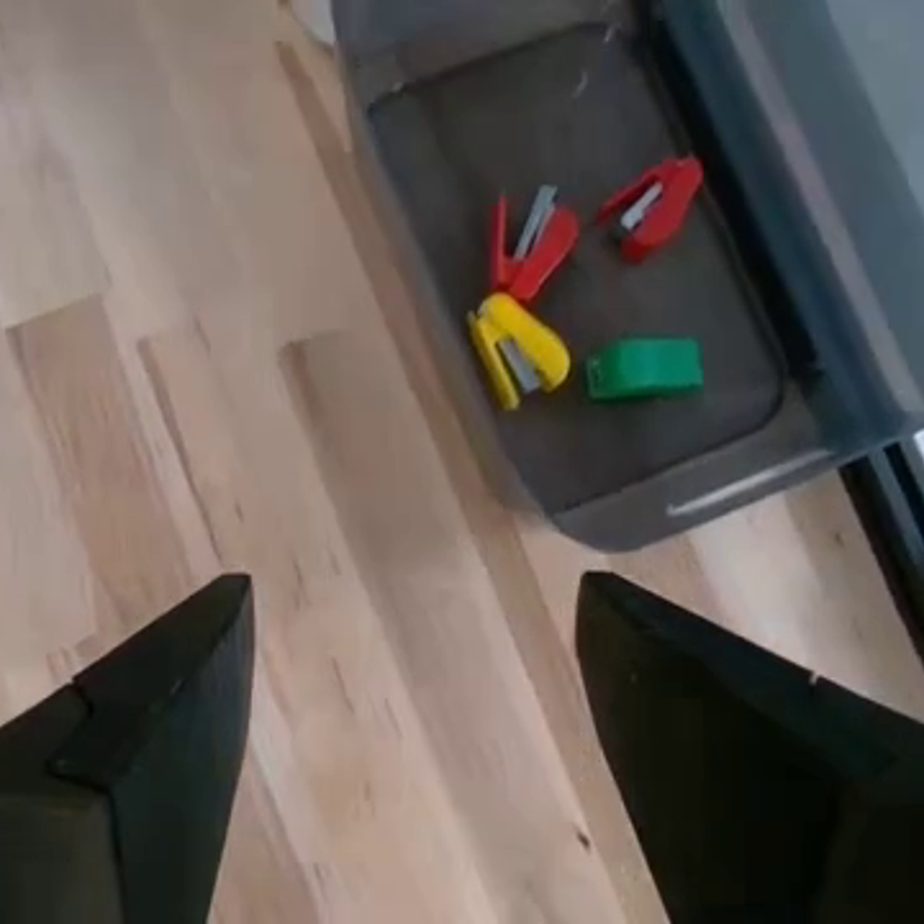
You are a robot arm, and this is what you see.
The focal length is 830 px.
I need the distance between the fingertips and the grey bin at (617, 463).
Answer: 220 mm.
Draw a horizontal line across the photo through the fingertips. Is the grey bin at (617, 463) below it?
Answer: No.
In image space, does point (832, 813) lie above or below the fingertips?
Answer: Below.
